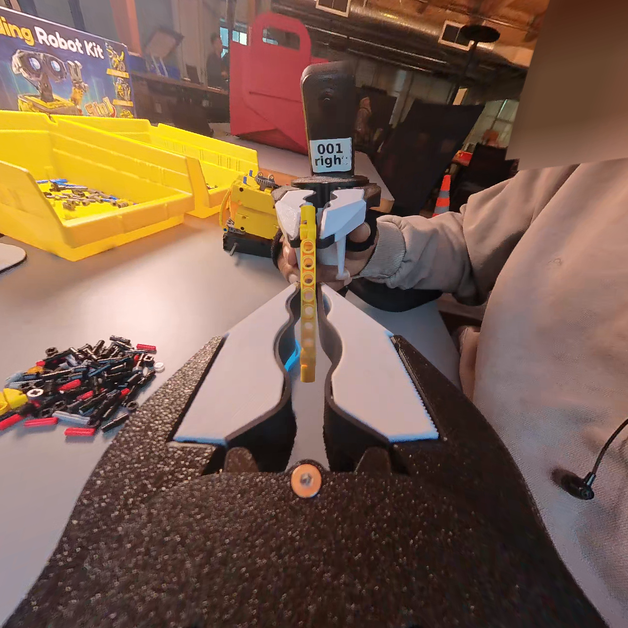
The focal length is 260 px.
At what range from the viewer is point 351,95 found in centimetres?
21.6

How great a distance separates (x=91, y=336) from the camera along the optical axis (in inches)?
9.39

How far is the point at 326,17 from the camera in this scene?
189.15 inches

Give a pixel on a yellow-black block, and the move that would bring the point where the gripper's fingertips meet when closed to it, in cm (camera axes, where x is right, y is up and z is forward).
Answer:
(248, 217), offset (-9.4, 12.3, 22.3)

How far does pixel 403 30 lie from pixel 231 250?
685.8cm

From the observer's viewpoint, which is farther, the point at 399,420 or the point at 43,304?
the point at 43,304

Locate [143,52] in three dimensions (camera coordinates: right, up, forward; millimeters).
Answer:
(-1676, 2565, 2584)

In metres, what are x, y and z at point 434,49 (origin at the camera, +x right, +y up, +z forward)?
(2.190, 4.792, 4.775)

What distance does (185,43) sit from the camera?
10.946 ft

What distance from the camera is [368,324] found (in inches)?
4.05

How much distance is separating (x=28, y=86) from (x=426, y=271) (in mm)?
687

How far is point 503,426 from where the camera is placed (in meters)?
0.203

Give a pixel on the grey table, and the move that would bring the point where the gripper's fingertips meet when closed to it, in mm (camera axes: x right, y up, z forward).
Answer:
[136, 288], offset (-203, 14, 148)

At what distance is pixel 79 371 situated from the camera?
0.200 m

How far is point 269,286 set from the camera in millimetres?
361

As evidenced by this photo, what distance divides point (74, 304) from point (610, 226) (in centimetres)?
45.9

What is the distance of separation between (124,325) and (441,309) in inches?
16.73

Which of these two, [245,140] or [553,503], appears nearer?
[553,503]

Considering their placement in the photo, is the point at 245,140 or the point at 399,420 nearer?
the point at 399,420
